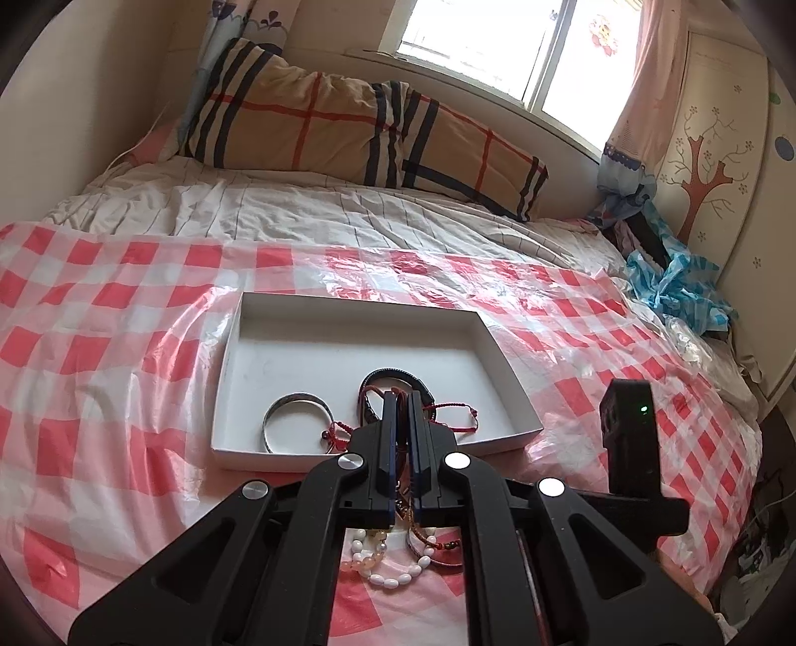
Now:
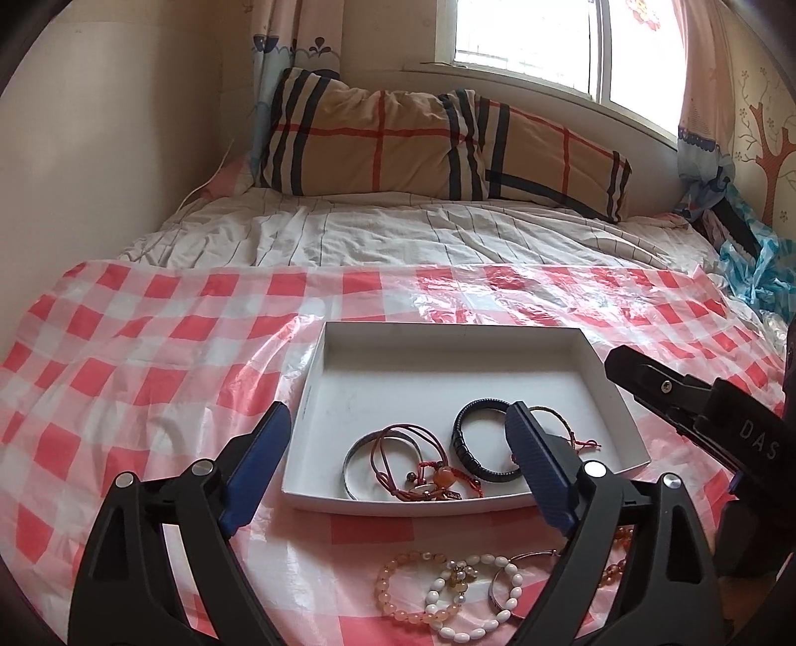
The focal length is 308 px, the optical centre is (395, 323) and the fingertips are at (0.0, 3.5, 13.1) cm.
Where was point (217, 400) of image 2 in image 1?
[142, 366]
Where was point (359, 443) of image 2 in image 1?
[276, 404]
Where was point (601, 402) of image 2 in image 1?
[495, 377]
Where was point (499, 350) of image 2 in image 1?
[401, 326]
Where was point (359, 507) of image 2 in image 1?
[281, 459]
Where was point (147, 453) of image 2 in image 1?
[78, 422]
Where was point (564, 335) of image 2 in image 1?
[462, 317]
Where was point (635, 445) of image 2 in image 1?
[528, 416]
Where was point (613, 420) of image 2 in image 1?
[506, 393]
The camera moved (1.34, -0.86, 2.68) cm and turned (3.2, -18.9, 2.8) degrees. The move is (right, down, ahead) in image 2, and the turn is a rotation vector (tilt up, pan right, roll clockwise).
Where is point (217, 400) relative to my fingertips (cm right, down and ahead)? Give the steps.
Same point in image 1: (142, 366)
Lens distortion: too large to triangulate
Depth by eye ≈ 23.5 cm
Right of the camera ≈ -16.0 cm
Down from the camera ≈ 6.9 cm
From the fingertips = (right, down, depth) - fingertips = (-16.0, 6.9, 23.5) - (0.0, 3.5, 13.1) = (-16.0, 3.4, 10.4) cm
Between the fingers? no
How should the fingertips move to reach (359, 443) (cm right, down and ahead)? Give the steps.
Same point in image 1: (276, 404)
Lens distortion: too large to triangulate
Depth by eye ≈ 22.8 cm
Right of the camera ≈ -2.9 cm
Down from the camera ≈ 9.4 cm
From the fingertips = (right, down, depth) - fingertips = (-2.9, 9.4, 22.8) - (0.0, 3.5, 13.1) = (-2.9, 5.9, 9.7) cm
Between the fingers? no
